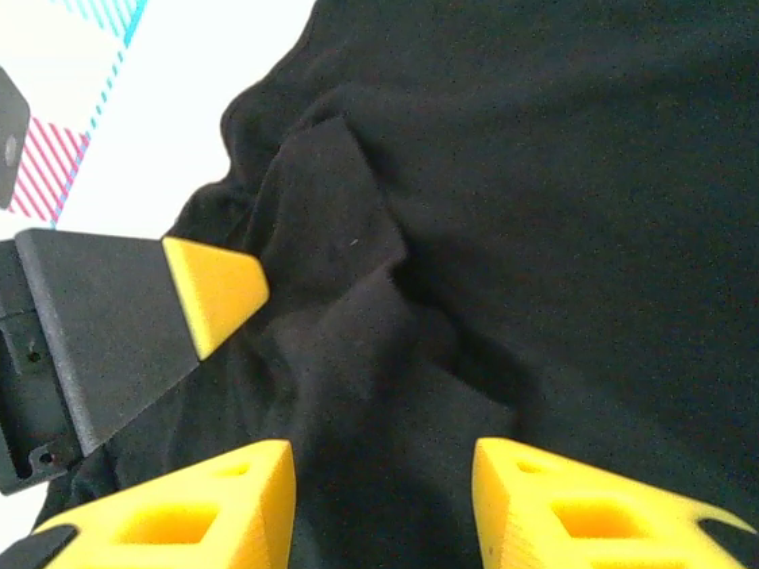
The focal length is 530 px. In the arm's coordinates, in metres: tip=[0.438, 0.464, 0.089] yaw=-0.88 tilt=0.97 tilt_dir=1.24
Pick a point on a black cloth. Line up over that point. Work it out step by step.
Black cloth: pixel (516, 184)
Going straight down, the gripper lands at: (529, 457)
Offset right in the picture ~ 0.005 m, after correcting for the viewing angle (in raw pixels, the point is left of the landing spot)
Offset up in the picture ~ 0.077 m
Picture right, in the arm's axes = (cos(yaw), sin(yaw)) = (cos(-0.88), sin(-0.88)) = (0.637, -0.771)
Picture up, in the arm's axes = (-sin(yaw), cos(yaw)) = (0.771, 0.637)
Move = offset right * picture right + offset up * picture up = 0.005 * (0.637, -0.771) + 0.077 * (0.771, 0.637) = (0.063, 0.045) m
Goal = tip + move = (0.438, 0.464) + (0.063, 0.045) = (0.501, 0.509) m
Length of the move = sqrt(0.063**2 + 0.045**2) = 0.077 m
Lined up already (within 0.02 m)? 0.077 >= 0.02, so no
